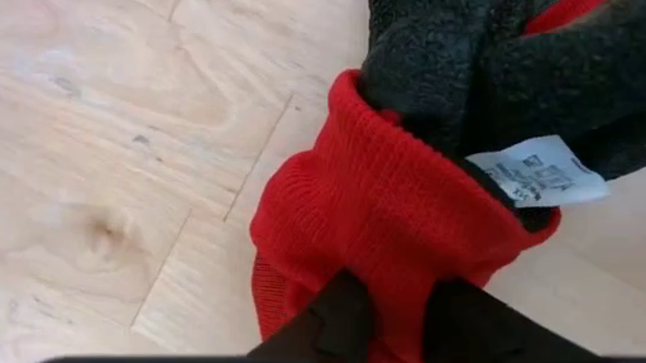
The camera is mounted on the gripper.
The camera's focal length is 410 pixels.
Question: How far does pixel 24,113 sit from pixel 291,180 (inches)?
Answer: 3.4 inches

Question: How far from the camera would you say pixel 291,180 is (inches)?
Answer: 3.7 inches

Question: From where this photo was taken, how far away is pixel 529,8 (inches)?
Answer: 3.4 inches

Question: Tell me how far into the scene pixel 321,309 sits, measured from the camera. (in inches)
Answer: 2.8 inches

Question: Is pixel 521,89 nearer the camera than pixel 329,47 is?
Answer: yes

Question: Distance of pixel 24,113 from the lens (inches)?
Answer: 4.9 inches

